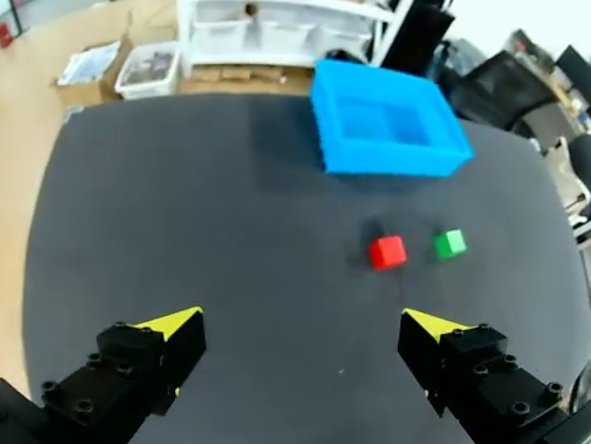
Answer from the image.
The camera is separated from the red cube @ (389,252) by 29cm.
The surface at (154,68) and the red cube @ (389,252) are 150cm apart.
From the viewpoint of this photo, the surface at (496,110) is 101cm away.
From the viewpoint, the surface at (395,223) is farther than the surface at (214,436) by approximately 14cm.
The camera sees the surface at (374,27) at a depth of 130cm.
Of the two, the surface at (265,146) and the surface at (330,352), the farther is the surface at (265,146).
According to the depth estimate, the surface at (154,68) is 115cm from the camera.
